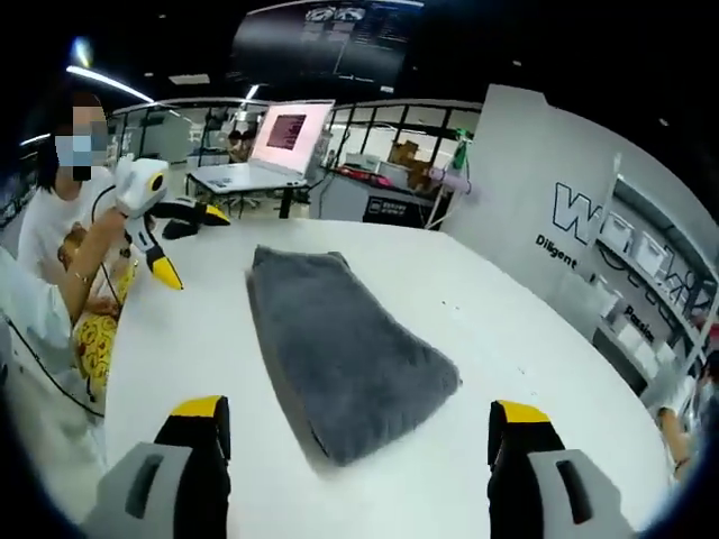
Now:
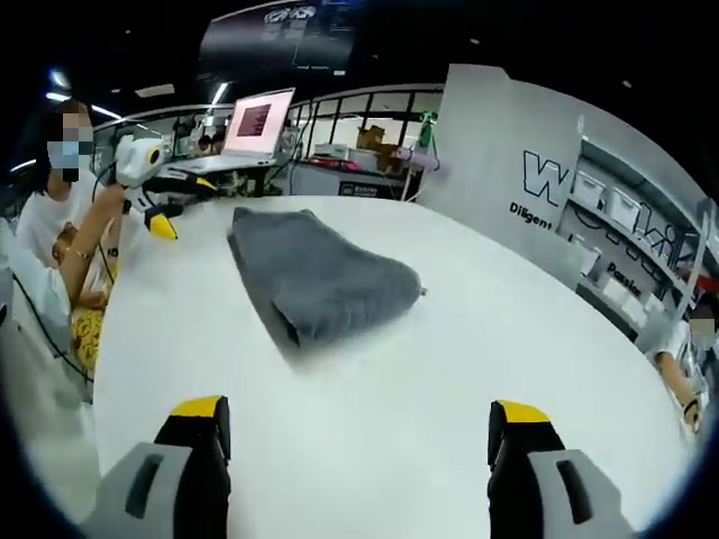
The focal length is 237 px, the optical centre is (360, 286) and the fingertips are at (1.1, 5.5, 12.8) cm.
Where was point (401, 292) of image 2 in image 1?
[437, 390]
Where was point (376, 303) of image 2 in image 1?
[410, 410]
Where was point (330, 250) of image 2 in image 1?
[361, 321]
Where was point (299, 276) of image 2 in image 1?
[326, 363]
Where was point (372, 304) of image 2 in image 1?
[405, 412]
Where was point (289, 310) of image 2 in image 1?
[314, 419]
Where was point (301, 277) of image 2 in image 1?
[328, 365]
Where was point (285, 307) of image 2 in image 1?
[310, 414]
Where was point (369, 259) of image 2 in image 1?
[404, 341]
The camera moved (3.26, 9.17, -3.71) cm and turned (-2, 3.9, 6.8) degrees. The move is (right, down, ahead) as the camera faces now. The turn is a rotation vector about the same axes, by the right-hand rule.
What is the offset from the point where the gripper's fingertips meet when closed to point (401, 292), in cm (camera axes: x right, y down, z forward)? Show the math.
In image 1: (437, 390)
Lens distortion: too large to triangulate
Depth by eye ≈ 28.7 cm
Right of the camera = (x − centre x) × depth / focal length = (401 − 360) × 28.7 / 237 = 5.0 cm
Down from the camera = (y − centre y) × depth / focal length = (292 − 286) × 28.7 / 237 = 0.7 cm
From the fingertips = (right, down, depth) − fingertips = (5.0, 0.7, 28.7) − (1.1, 5.5, 12.8) = (3.9, -4.8, 15.9) cm
Between the fingers? no
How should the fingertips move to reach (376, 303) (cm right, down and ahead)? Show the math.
In image 1: (410, 410)
Lens distortion: too large to triangulate
Depth by eye ≈ 26.4 cm
Right of the camera = (x − centre x) × depth / focal length = (376 − 360) × 26.4 / 237 = 1.8 cm
Down from the camera = (y − centre y) × depth / focal length = (303 − 286) × 26.4 / 237 = 1.9 cm
From the fingertips = (right, down, depth) − fingertips = (1.8, 1.9, 26.4) − (1.1, 5.5, 12.8) = (0.7, -3.6, 13.6) cm
Between the fingers? no
